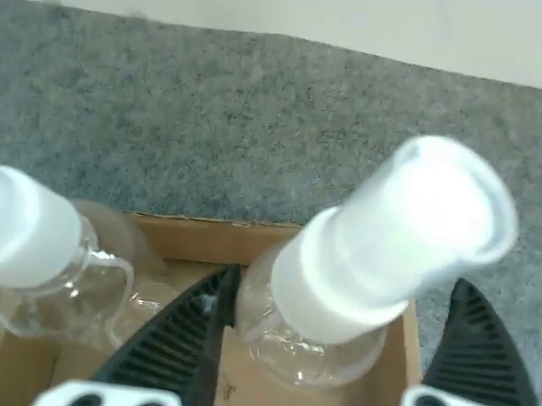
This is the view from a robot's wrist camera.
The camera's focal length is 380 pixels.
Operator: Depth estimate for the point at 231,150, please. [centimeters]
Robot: 22.6 cm
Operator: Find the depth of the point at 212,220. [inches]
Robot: 6.4 in
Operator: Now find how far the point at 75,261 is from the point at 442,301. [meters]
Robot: 0.165 m
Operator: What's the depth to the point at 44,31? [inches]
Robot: 10.5 in
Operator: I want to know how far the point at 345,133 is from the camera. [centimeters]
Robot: 23.3 cm
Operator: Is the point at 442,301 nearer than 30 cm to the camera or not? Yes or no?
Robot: Yes
